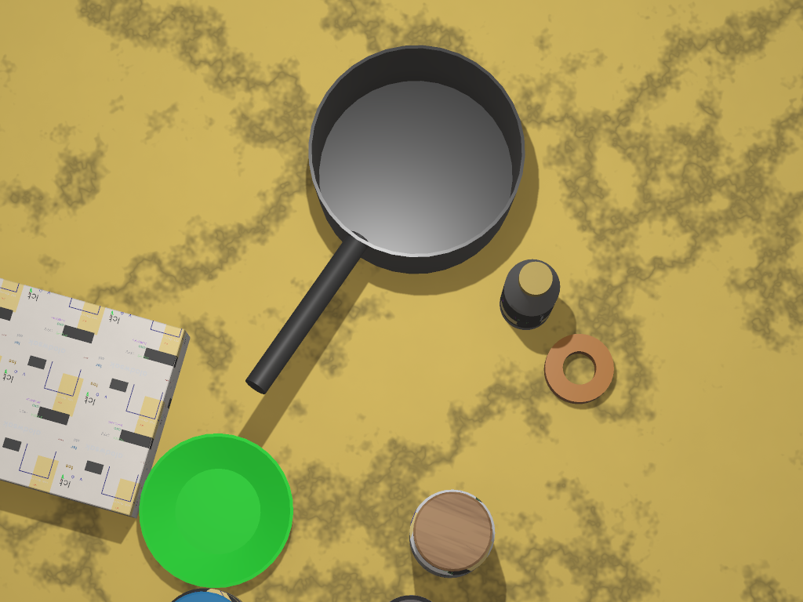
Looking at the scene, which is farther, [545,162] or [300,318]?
[545,162]

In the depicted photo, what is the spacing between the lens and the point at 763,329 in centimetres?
212.6

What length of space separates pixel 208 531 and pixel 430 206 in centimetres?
37.8

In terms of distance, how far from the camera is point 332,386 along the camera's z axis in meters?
2.117

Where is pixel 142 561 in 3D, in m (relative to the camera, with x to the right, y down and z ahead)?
(-0.246, 0.247, 2.092)

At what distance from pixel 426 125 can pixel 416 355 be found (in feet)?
0.742

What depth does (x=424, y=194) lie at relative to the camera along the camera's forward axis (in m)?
2.141

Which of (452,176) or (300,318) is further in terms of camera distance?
(452,176)

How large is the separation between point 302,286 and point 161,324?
0.149m

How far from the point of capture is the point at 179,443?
2086 mm

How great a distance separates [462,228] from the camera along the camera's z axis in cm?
213.6

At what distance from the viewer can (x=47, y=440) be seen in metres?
2.049

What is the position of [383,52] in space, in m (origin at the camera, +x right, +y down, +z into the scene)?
(-0.017, -0.230, 2.048)

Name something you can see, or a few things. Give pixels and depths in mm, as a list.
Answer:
- plate (216, 510): 2095 mm

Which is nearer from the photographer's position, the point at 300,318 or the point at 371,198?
the point at 300,318

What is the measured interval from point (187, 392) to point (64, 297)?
0.493ft

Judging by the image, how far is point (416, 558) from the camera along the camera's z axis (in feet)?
6.770

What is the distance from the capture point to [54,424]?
2052mm
